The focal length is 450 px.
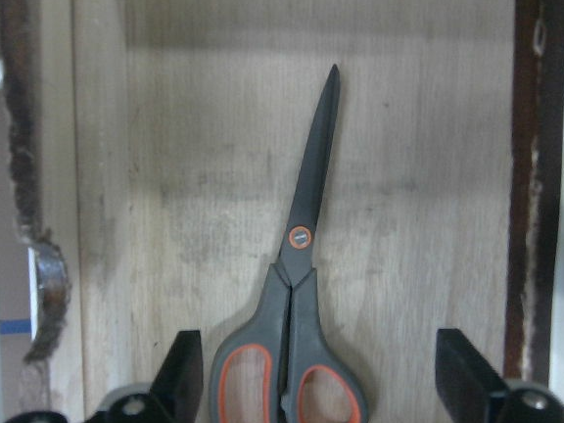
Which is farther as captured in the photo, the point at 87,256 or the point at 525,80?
the point at 87,256

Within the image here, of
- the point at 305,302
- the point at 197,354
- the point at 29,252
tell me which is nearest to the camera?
the point at 197,354

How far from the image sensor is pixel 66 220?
156mm

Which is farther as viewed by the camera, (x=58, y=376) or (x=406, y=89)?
(x=406, y=89)

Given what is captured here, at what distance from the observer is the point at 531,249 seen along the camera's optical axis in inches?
5.51

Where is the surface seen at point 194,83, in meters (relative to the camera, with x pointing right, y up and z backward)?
(-0.039, 0.057, -0.201)

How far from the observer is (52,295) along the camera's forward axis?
15.6cm

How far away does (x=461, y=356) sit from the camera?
12.1 centimetres

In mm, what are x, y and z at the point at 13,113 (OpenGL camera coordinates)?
(-82, 30, -138)

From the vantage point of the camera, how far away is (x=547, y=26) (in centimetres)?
13.2

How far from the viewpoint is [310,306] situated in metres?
0.206

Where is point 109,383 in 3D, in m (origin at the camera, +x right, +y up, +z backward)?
(-0.068, -0.068, -0.178)

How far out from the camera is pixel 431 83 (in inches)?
8.29

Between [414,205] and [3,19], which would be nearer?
[3,19]

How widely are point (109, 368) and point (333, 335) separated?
3.95 inches

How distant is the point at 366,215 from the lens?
21.3cm

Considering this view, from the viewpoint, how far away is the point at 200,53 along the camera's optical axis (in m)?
0.201

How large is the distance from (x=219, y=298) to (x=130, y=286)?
0.040 m

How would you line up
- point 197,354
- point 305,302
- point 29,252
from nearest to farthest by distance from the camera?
point 197,354 < point 29,252 < point 305,302

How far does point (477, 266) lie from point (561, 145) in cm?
10.0

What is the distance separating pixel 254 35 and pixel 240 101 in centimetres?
3.0

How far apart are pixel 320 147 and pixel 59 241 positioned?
0.112 metres

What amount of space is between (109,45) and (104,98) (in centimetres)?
2.3
